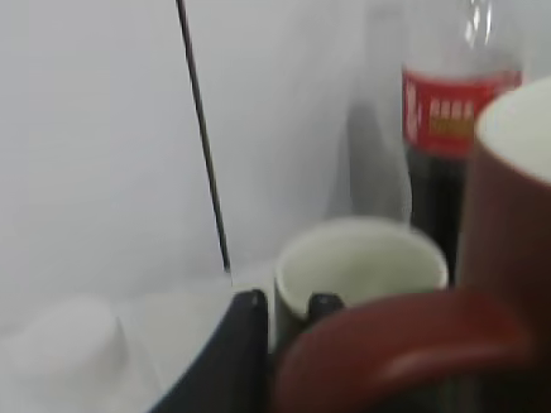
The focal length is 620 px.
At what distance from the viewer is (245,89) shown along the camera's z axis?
0.39 meters

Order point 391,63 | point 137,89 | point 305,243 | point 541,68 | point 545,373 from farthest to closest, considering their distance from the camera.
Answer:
point 541,68, point 391,63, point 137,89, point 305,243, point 545,373

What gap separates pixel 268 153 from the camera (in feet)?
1.36

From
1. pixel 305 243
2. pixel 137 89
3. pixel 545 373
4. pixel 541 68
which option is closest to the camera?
pixel 545 373

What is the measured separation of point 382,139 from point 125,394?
275 millimetres

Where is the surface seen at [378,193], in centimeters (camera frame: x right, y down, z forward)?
(7.6, -1.0, 46.2)

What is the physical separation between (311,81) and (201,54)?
0.07 m

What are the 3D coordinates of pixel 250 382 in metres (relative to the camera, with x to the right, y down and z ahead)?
(-0.003, 0.024, 0.087)

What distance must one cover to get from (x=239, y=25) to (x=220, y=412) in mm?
319

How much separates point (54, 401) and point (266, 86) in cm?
23.6

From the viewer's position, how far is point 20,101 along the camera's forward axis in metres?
0.35

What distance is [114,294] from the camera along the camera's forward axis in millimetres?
427

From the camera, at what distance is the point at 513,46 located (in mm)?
319

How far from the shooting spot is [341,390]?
0.239 ft

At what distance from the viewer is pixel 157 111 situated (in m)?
0.38

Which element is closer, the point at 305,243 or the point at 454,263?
the point at 305,243

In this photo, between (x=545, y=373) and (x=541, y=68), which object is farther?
(x=541, y=68)

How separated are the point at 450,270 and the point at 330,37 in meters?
0.16

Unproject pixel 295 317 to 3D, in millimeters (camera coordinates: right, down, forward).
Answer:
(9, 49, 276)

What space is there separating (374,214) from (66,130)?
0.753 feet

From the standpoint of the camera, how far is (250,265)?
0.45 m

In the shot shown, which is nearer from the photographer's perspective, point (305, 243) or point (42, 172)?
point (305, 243)

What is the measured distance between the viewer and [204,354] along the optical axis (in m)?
0.09
